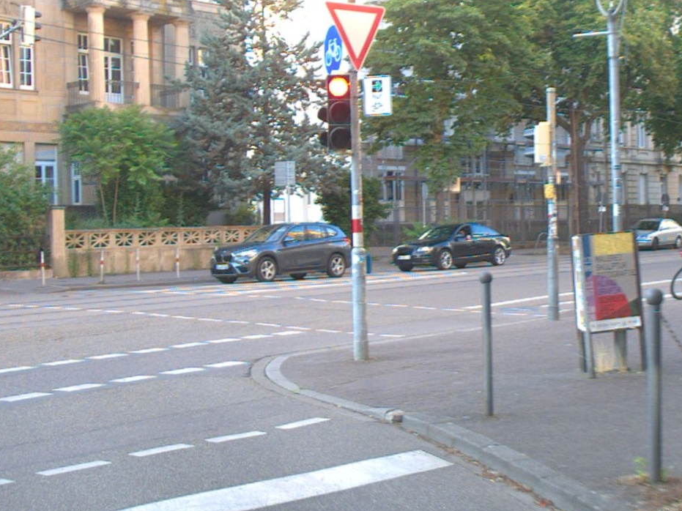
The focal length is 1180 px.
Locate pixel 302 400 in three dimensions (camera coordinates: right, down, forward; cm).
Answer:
(-34, 124, 1071)

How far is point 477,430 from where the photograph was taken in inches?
325

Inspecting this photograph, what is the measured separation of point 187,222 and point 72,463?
35739 mm

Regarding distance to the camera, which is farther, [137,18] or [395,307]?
[137,18]

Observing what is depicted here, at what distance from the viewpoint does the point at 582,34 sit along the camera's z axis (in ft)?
162

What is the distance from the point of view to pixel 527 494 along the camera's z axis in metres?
6.71

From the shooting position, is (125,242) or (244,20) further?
(244,20)

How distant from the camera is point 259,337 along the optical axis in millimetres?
16773

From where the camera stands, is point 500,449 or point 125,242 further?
point 125,242

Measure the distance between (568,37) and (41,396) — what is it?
1643 inches

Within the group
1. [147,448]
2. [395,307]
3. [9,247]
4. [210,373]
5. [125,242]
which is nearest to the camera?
[147,448]

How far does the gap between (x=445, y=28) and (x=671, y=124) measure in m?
21.7

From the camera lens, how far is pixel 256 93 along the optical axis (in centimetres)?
4302

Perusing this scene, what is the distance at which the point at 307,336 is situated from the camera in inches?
667

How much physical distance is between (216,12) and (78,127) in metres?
12.0

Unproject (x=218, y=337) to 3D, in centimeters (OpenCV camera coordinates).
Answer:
(-171, 109, 1687)

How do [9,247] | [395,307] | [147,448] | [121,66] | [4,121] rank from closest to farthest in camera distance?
[147,448] → [395,307] → [9,247] → [4,121] → [121,66]

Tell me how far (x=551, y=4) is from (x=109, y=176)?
21.6 metres

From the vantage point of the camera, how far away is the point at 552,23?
4975 centimetres

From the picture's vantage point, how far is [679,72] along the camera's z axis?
5565cm

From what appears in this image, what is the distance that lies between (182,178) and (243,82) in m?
4.01

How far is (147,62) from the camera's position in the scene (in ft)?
145

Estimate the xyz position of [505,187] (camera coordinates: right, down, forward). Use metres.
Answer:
(9.17, -3.63, 65.16)
